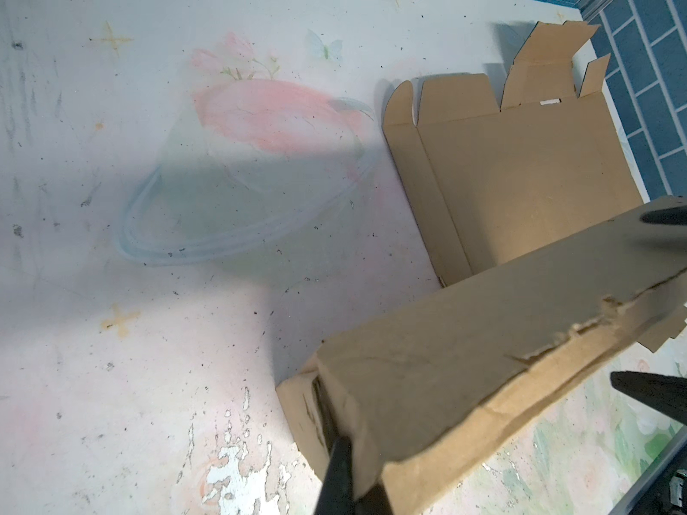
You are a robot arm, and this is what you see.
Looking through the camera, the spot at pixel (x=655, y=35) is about 56.6cm away.
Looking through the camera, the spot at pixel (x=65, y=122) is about 23.3cm away.
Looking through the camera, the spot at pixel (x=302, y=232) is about 27.8cm away.
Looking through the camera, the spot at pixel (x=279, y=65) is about 31.4cm away.
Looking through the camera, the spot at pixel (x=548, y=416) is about 33.2cm away.
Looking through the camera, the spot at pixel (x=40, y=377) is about 19.0cm away.
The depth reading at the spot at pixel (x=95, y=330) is 20.6cm.
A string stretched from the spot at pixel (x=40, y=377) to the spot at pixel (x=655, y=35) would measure 98.4cm.
